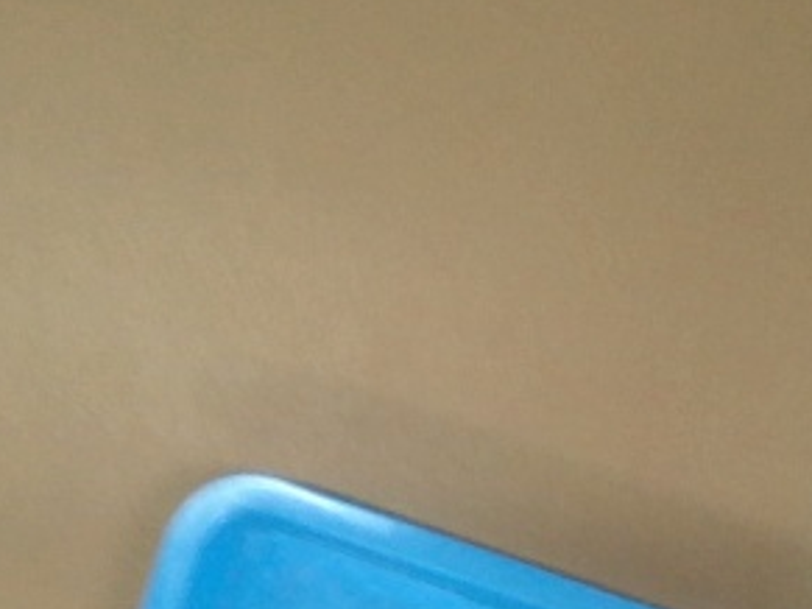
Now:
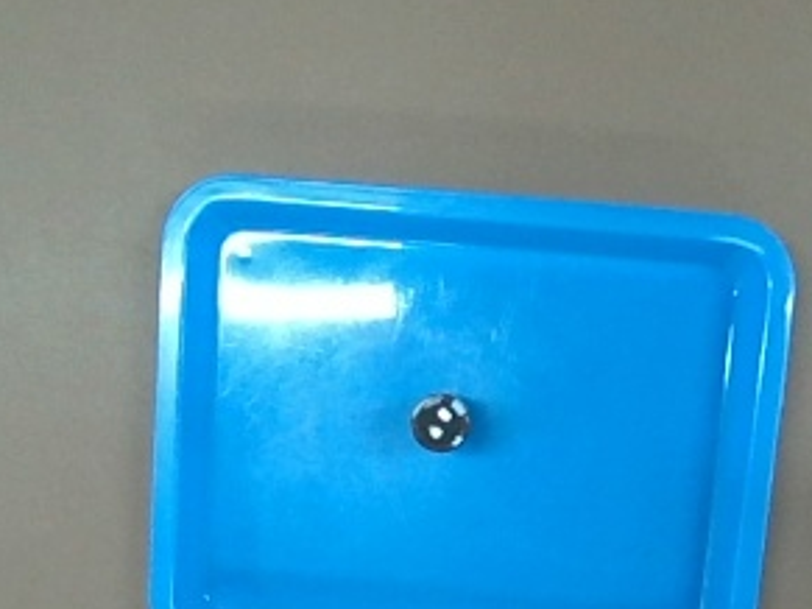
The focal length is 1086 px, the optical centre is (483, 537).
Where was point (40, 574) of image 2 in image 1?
out of view
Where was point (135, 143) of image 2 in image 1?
[167, 390]
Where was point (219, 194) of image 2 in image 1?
[252, 499]
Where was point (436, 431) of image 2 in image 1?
out of view
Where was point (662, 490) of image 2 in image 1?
out of view
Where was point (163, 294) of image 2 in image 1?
[149, 603]
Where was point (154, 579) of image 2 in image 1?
out of view
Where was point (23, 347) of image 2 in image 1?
out of view
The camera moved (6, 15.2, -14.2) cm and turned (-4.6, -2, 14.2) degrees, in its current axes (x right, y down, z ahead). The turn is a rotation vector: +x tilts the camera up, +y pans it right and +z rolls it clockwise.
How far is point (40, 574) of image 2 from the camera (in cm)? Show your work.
Same point in image 1: out of view, so can't triangulate
Depth by eye ≈ 62.9 cm
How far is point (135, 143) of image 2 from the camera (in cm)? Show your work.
Same point in image 1: (167, 390)
Lens distortion: small
Without the rotation = (167, 390) rotated by (4.6, 2, -14.2) degrees = (167, 381)
Parallax in y = 381 - 143 = 238 px
Pixels from centre = 381 - 537 = -156 px
Depth = (focal length · move down - pixels from centre · move ahead) / parallax = (1086 · 15.2 - (-156) · (-14.2)) / 238 = (16507.2 - 2215.2) / 238 = 14292 / 238 = 60.1 cm
